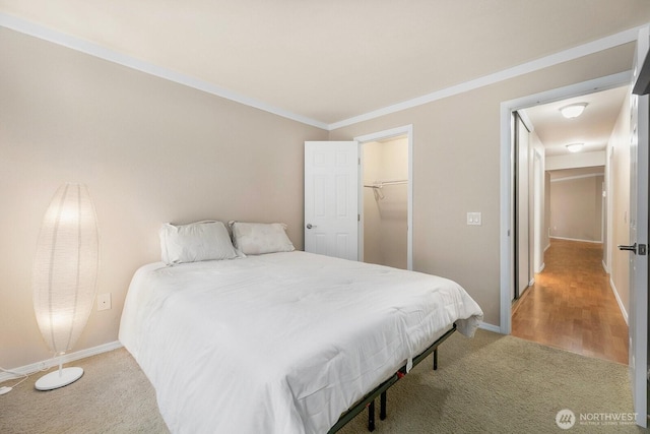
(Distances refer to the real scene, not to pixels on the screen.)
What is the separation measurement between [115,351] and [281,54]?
2.92 metres

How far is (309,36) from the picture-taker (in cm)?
207

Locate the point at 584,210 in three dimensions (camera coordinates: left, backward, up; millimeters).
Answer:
(-8884, -9148, 209)

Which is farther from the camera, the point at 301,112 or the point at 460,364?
the point at 301,112

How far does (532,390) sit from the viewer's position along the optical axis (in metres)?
1.75

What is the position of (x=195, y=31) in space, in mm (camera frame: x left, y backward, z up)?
(976, -2014, 1401)

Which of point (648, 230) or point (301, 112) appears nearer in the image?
point (648, 230)

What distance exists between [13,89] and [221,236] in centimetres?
179

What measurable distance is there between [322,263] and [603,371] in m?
2.22

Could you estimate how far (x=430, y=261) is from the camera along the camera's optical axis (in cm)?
309

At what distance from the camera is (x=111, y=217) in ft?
7.54

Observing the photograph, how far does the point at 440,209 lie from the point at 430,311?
1.76m

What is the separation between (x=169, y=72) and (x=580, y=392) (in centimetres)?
416

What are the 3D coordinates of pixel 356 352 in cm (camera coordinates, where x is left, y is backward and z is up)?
(-13, -109, -55)

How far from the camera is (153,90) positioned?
254 centimetres

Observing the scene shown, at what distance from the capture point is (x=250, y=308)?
1.31 m

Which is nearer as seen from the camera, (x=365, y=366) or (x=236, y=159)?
(x=365, y=366)

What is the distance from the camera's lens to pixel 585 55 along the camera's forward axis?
85.4 inches

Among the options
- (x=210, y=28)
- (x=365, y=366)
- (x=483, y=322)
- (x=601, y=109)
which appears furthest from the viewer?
(x=601, y=109)

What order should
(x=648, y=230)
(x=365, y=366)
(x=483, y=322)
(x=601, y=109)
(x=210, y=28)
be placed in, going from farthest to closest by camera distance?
1. (x=601, y=109)
2. (x=483, y=322)
3. (x=210, y=28)
4. (x=648, y=230)
5. (x=365, y=366)

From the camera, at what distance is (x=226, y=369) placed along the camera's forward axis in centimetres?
97

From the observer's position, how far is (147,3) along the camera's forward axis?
175cm

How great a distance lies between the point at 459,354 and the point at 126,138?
3.41 metres
